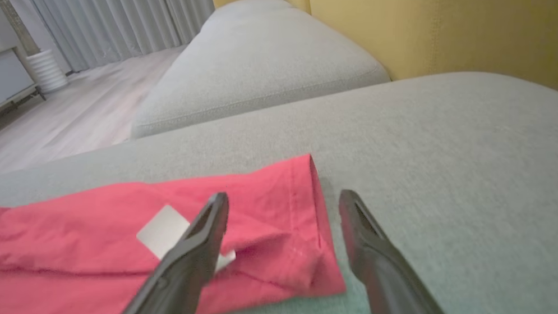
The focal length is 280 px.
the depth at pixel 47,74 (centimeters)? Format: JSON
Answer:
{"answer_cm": 265.5}
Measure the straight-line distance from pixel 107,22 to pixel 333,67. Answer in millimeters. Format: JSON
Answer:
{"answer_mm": 3612}
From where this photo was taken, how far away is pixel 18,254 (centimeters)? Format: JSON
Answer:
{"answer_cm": 18.3}
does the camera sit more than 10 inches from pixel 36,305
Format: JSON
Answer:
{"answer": false}
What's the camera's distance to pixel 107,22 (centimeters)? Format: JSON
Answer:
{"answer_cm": 320.9}
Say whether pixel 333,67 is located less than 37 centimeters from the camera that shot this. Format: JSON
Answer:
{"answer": false}
